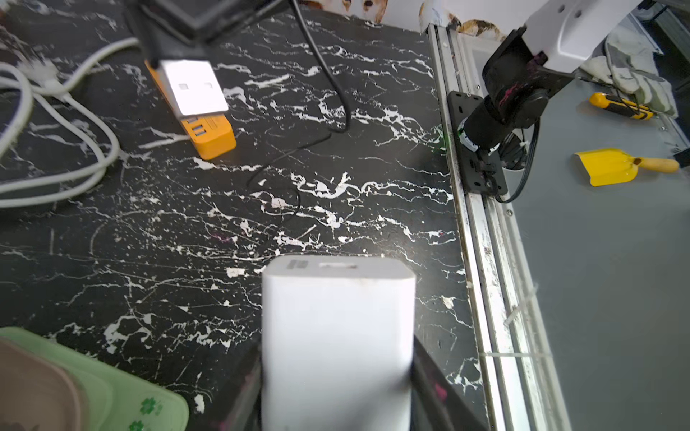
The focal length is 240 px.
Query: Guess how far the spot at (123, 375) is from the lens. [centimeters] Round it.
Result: 20 centimetres
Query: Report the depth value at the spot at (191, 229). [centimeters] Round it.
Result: 28 centimetres
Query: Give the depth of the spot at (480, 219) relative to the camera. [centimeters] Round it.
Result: 35 centimetres
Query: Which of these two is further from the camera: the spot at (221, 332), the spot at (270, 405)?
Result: the spot at (221, 332)
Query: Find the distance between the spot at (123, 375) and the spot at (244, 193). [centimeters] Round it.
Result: 19 centimetres
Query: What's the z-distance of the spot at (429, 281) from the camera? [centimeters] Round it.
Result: 31 centimetres
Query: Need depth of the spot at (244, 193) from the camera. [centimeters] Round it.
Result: 31 centimetres
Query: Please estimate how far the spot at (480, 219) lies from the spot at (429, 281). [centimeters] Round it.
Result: 13 centimetres
